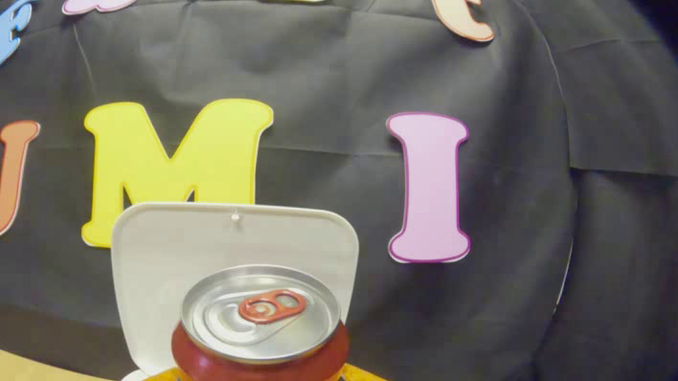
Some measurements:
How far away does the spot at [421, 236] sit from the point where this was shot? 21 inches.
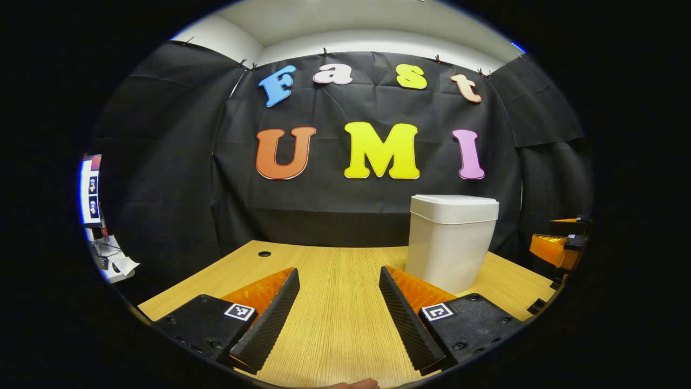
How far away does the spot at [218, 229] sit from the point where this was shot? 26 inches.
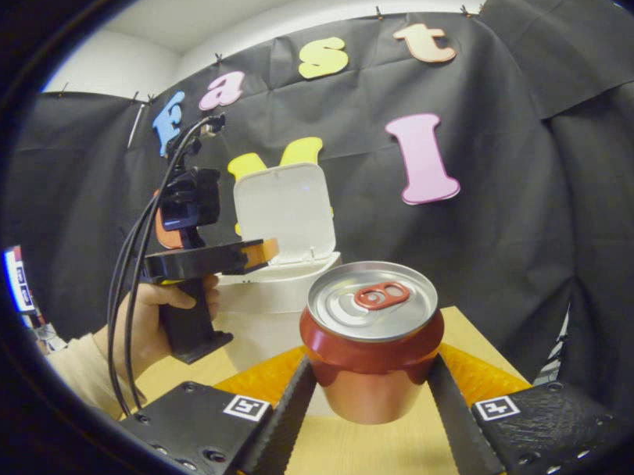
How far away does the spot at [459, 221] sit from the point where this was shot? 24 inches.
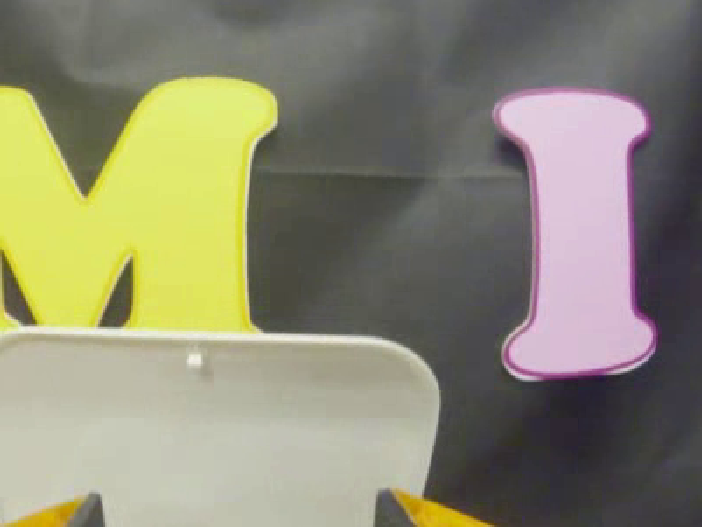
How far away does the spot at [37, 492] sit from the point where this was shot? 7 inches.
